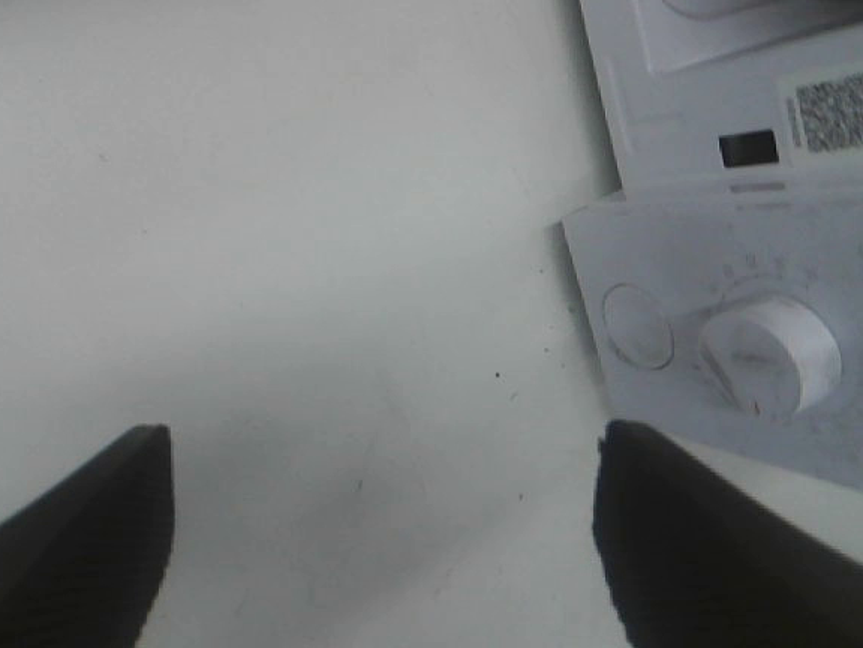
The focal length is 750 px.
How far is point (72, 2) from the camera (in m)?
0.246
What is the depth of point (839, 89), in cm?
22.0
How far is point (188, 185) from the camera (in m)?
0.263
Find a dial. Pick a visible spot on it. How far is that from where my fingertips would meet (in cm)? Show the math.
Where the fingertips would meet: at (387, 477), depth ≈ 12.0 cm
Dial: at (769, 357), depth ≈ 22.1 cm
Forward = object depth - fingertip depth = 22.1 - 12.0 = 10.1 cm
Right of the fingertips ≈ 11.2 cm
Down from the fingertips ≈ -0.9 cm
Total distance = sqrt(forward^2 + right^2 + down^2) = sqrt(10.1^2 + 11.2^2 + (-0.9)^2) = 15.1 cm
